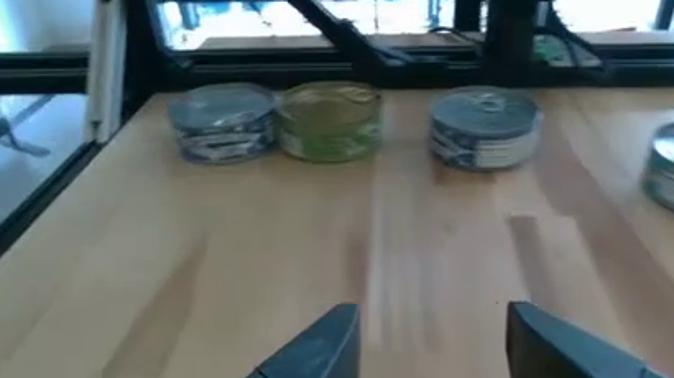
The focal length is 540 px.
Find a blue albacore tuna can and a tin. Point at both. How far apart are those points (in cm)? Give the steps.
Blue albacore tuna can: pixel (221, 115), depth: about 40.9 cm
Tin: pixel (331, 127), depth: about 39.9 cm
Gap in the image plane: about 8.6 cm
Depth gap = 40.9 - 39.9 = 1.0 cm
Total distance = sqrt(gap in the image plane^2 + depth gap^2) = sqrt(8.6^2 + 1.0^2) = 8.7 cm
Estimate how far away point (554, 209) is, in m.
0.360
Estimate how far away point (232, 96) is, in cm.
43.6
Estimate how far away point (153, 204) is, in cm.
36.9
